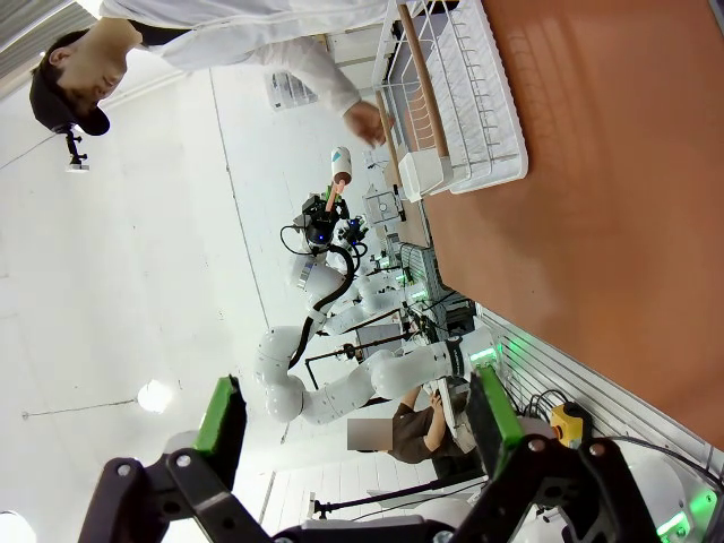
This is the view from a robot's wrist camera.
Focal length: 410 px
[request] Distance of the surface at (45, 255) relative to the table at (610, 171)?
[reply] roughly 4.40 m
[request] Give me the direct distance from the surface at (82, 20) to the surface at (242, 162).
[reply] roughly 2.17 m
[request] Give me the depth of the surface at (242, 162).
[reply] roughly 3.53 m
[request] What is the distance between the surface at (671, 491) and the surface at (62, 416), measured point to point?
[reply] roughly 4.63 m
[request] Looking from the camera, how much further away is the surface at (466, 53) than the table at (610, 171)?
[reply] roughly 0.29 m
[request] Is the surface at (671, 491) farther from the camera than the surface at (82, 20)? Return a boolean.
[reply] false
